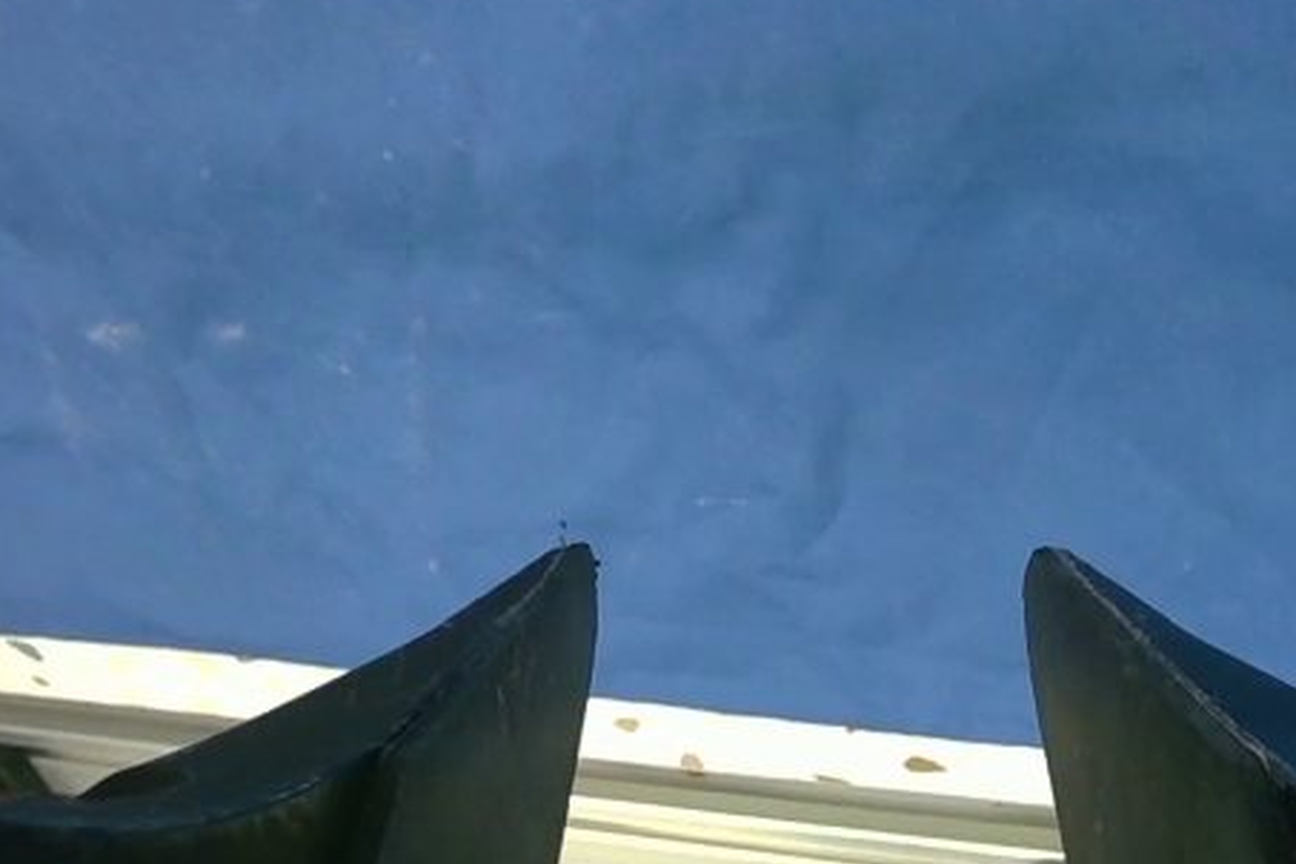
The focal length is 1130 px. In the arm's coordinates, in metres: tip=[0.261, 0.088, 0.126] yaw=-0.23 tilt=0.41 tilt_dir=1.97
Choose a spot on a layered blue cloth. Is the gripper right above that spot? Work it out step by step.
Layered blue cloth: pixel (816, 170)
Spot straight below the gripper: (945, 249)
Offset right in the image ≈ -0.028 m
Offset up in the image ≈ 0.015 m
Image right, in the arm's axes = (cos(yaw), sin(yaw)) = (cos(-0.23), sin(-0.23)) = (0.974, -0.228)
Image up, in the arm's axes = (-sin(yaw), cos(yaw)) = (0.228, 0.974)
Move = offset right * image right + offset up * image up = -0.028 * (0.974, -0.228) + 0.015 * (0.228, 0.974) = (-0.024, 0.021) m
Target = tip + move = (0.261, 0.088) + (-0.024, 0.021) = (0.237, 0.109) m
Distance to move = sqrt((-0.024)^2 + 0.021^2) = 0.032 m
Lined up (within 0.02 m)? 0.032 >= 0.02, so no
